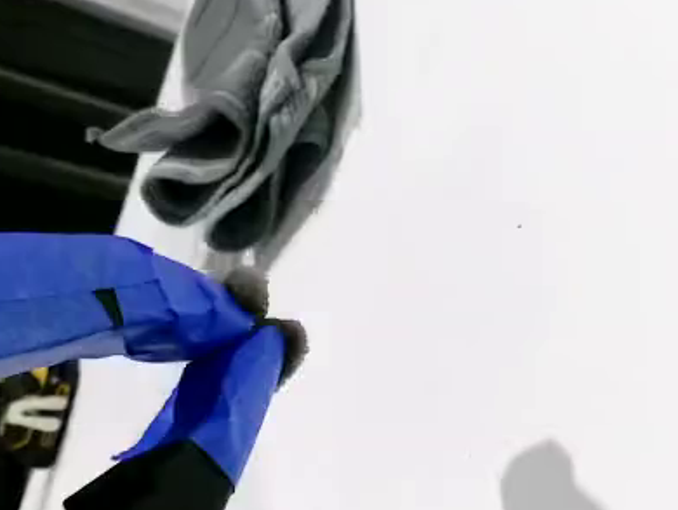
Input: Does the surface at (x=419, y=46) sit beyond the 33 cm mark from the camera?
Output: No
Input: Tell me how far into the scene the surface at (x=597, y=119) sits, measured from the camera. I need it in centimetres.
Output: Roughly 16.1 cm
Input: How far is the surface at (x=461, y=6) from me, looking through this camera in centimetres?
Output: Roughly 22.5 cm
